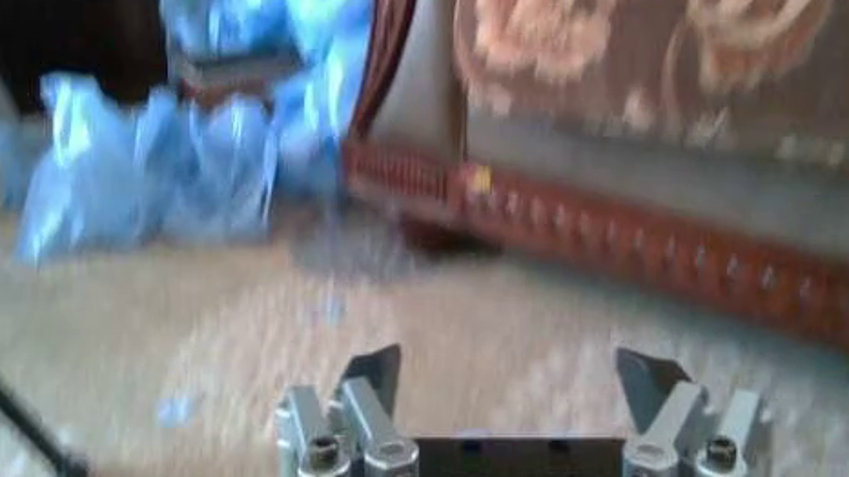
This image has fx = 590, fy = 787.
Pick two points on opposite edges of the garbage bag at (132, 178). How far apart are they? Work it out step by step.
Actual span ≈ 42.8 cm
Edge pixels: (39, 167), (268, 196)
Span in pixels = √((268 − 39)² + (196 − 167)²) = 231 px
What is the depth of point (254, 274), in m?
1.046
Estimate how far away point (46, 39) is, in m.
1.746
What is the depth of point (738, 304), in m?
0.728
